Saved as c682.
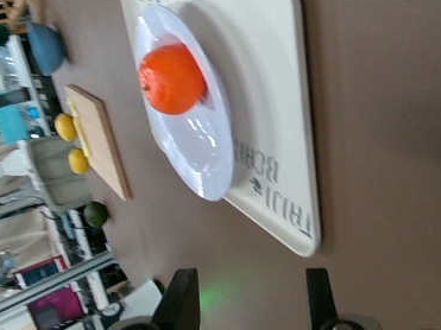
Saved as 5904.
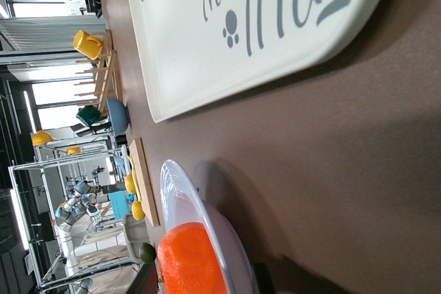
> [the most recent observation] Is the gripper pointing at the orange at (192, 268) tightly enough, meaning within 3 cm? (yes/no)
yes
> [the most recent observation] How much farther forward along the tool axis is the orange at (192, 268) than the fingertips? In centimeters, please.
Something like 4.0 cm.
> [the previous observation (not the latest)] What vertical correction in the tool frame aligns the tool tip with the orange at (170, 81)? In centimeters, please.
Looks like 6.6 cm up.
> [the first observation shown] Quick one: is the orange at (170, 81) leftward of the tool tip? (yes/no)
yes
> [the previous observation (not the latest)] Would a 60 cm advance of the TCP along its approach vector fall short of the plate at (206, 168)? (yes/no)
no
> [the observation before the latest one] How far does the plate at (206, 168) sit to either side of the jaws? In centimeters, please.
Roughly 7.4 cm left.
